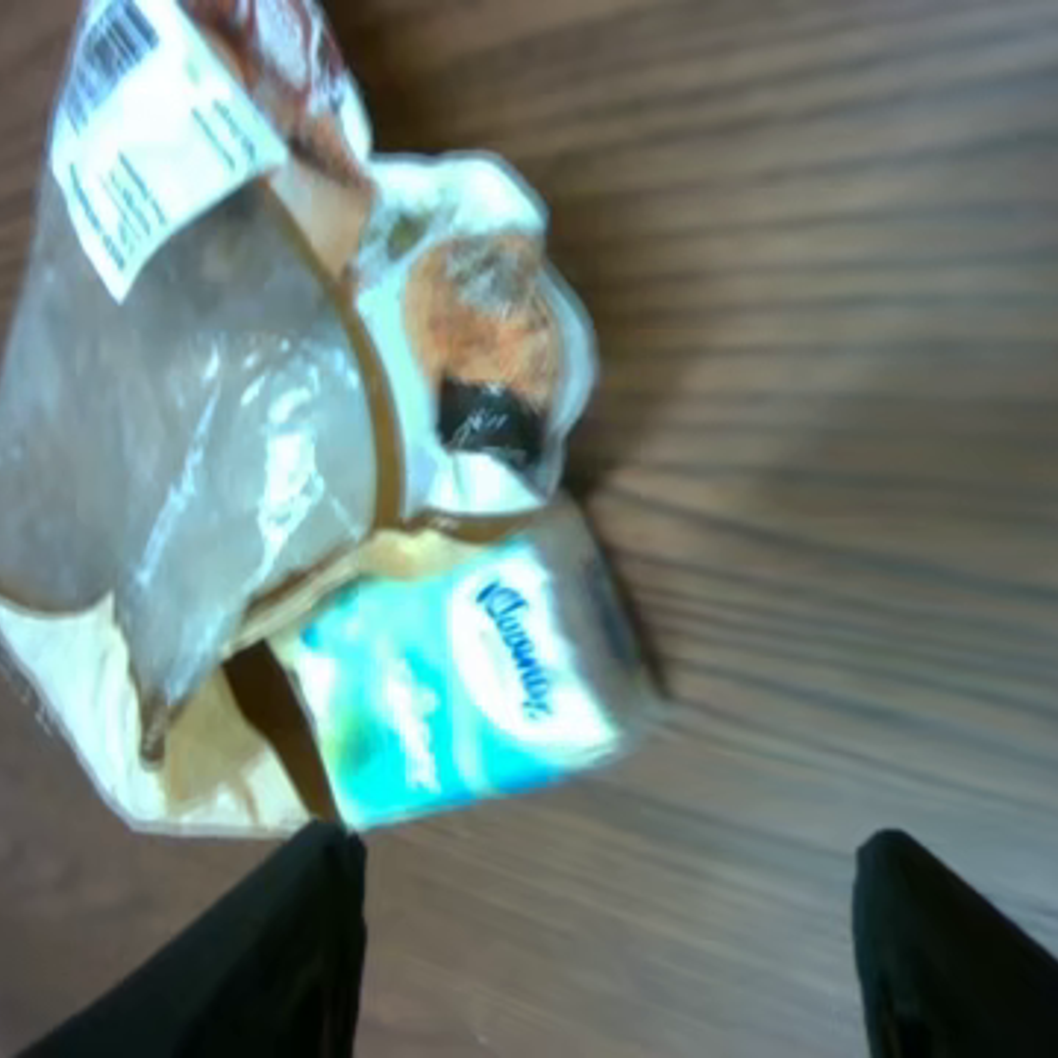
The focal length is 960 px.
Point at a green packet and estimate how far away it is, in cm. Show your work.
Location: (468, 671)
Opposite edges: (427, 578), (513, 790)
Apparent span = √((513 − 427)² + (790 − 578)²) = 229 px
Actual span ≈ 4.6 cm
Depth = focal length × actual span ÷ apparent span = 960 × 4.6 ÷ 229 = 19.3 cm
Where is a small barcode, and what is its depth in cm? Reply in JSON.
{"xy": [116, 57], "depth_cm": 16.1}
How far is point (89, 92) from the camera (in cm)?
16.5
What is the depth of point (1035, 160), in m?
0.146
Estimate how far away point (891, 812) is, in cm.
18.6
